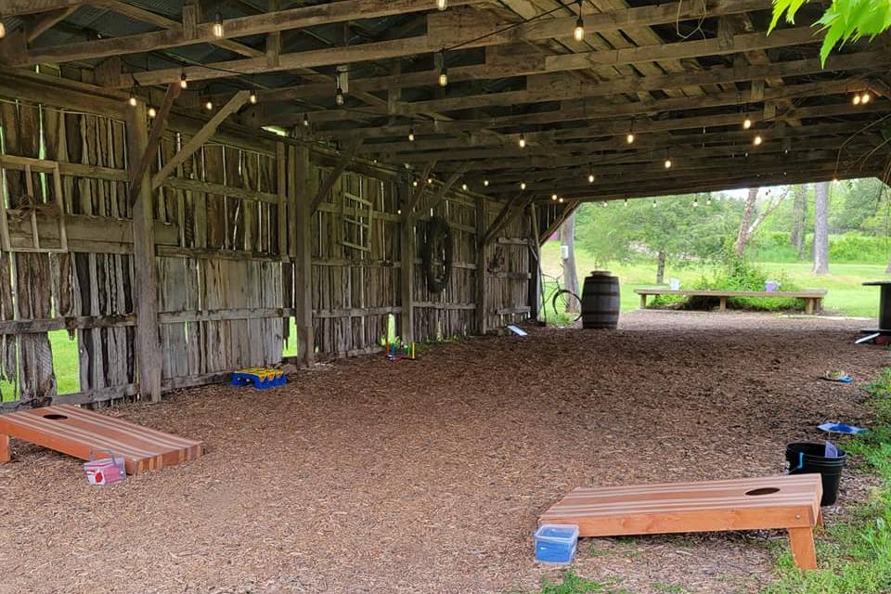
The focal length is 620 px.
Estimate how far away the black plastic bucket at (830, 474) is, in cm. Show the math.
Endpoints: (822, 442), (822, 506)
True span ≈ 31.0 cm
Span in pixels = 506 − 442 = 64 px
Distance = focal length × true span ÷ span in pixels = 620 × 31.0 ÷ 64 = 300.3 cm
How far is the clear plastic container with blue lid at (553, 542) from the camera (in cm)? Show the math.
Endpoints: (533, 543), (577, 543)
True span ≈ 17.9 cm
Span in pixels = 577 − 533 = 44 px
Distance = focal length × true span ÷ span in pixels = 620 × 17.9 ÷ 44 = 252.2 cm
